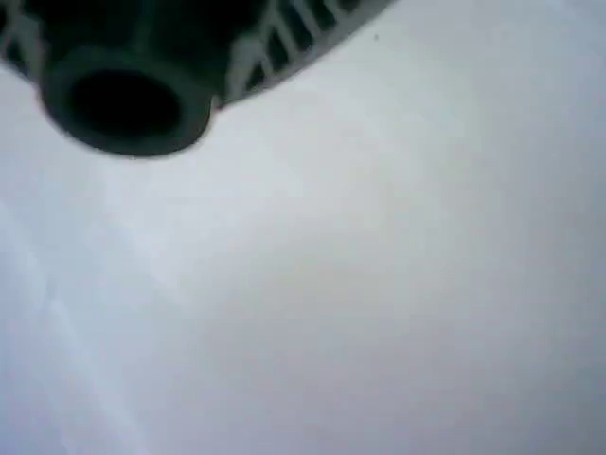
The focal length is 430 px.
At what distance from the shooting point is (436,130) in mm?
167

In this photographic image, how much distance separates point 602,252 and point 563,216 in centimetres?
3.0

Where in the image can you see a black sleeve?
(128,108)

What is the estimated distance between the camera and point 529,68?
152mm

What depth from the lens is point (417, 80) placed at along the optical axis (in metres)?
0.156

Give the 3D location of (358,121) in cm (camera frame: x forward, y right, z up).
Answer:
(16.5, 2.3, 3.8)

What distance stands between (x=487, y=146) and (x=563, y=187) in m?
0.039

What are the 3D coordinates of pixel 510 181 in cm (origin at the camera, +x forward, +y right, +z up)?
(17.7, 8.7, 1.6)

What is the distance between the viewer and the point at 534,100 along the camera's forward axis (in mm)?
158

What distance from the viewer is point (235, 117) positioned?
166mm

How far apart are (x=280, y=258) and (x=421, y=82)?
0.320ft

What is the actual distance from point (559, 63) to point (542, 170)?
42 millimetres

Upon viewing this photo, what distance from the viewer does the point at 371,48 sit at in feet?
0.492

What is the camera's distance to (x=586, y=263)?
0.198 meters

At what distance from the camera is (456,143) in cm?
16.9
